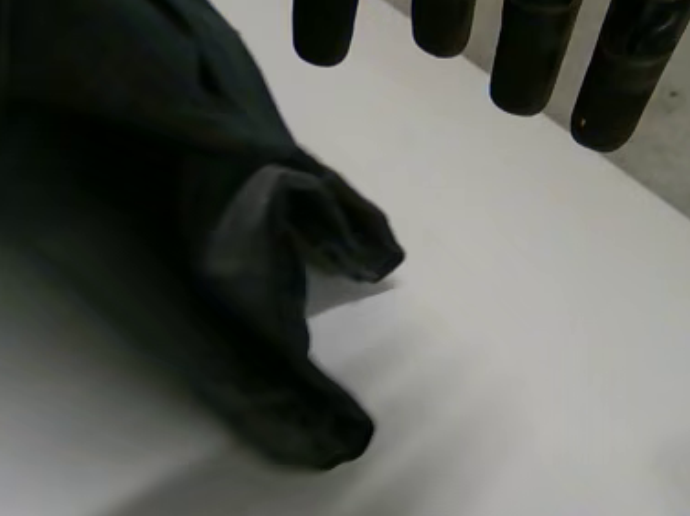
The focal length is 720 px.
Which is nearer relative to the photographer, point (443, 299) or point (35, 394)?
point (35, 394)

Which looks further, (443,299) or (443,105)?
(443,105)

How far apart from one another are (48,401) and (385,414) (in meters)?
0.135

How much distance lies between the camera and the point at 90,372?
0.249m

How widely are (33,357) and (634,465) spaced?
275mm

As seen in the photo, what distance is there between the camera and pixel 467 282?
0.408 m

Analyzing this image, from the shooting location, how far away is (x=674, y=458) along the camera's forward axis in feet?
1.202

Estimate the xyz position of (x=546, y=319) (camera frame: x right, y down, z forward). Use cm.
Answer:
(11.4, 3.5, 41.6)

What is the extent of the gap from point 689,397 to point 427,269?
17.0cm

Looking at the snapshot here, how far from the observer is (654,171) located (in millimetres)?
687

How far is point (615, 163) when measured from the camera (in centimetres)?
70.2

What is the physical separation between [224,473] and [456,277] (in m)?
0.206

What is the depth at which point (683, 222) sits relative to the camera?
66.5 centimetres

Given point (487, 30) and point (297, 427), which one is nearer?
point (297, 427)

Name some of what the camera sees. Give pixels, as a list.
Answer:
- cloth (269, 280)

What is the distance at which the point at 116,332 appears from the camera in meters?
0.267

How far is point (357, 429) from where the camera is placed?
0.880ft

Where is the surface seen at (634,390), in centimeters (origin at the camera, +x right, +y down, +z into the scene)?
(15.8, 7.3, 40.0)
